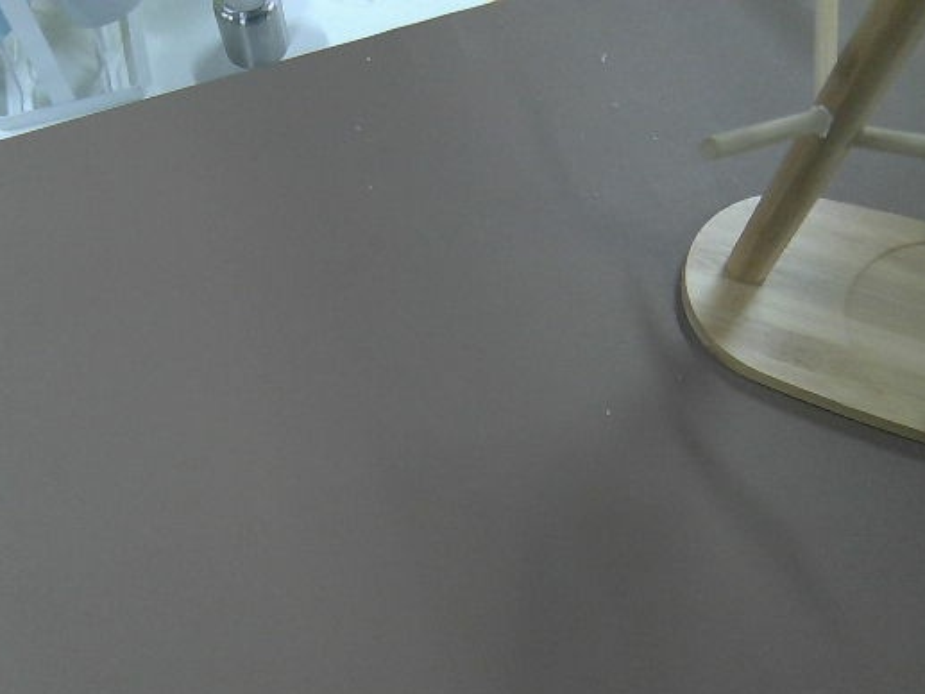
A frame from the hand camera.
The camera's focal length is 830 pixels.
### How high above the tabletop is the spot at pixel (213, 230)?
Its height is 0 millimetres.

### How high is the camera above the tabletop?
It's 435 millimetres up.

